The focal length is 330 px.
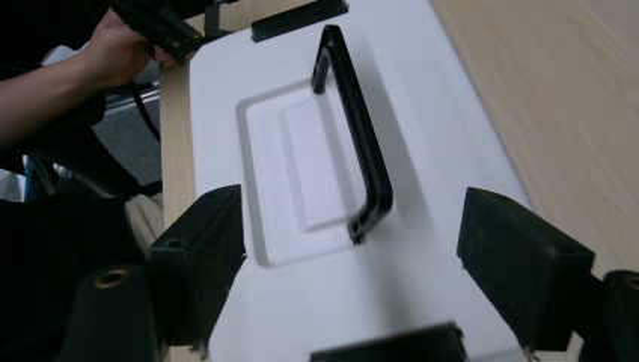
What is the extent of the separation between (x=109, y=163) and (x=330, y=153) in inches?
20.84

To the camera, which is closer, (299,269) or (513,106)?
(299,269)

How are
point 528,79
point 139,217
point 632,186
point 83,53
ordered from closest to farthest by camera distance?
point 632,186, point 528,79, point 83,53, point 139,217

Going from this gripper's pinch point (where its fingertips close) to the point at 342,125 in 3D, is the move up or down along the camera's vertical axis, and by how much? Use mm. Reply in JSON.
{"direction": "up", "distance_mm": 39}

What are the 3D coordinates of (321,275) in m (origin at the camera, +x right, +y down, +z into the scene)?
(0.001, 0.048, 0.166)

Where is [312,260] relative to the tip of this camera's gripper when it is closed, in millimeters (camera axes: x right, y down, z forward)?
(-12, 34, 57)

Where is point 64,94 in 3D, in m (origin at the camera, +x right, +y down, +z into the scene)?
(-0.312, -0.106, 0.398)

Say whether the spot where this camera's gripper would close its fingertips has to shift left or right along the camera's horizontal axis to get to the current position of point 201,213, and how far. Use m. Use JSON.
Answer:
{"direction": "left", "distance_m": 0.038}

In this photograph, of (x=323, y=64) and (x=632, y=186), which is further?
(x=632, y=186)

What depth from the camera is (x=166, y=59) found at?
0.41 meters

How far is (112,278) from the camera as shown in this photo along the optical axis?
66 millimetres

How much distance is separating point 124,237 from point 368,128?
40.3 cm

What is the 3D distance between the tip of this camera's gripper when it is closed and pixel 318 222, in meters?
0.07

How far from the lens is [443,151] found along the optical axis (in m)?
0.18

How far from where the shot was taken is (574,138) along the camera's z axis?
0.31m

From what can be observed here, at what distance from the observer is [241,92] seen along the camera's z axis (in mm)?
220

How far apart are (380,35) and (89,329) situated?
0.699 ft

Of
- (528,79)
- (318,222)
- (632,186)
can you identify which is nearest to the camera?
(318,222)

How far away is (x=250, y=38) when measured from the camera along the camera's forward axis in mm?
237

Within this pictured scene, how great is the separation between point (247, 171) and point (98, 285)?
0.457 feet

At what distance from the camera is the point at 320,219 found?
179mm

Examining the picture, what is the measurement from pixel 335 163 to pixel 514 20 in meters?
0.32

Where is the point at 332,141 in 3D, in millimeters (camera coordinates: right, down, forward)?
(8, -24, 195)

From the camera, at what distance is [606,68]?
1.057 feet

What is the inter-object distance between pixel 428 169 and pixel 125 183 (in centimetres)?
60.9

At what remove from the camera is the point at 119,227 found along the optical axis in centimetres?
43.5

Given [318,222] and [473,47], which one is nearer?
[318,222]
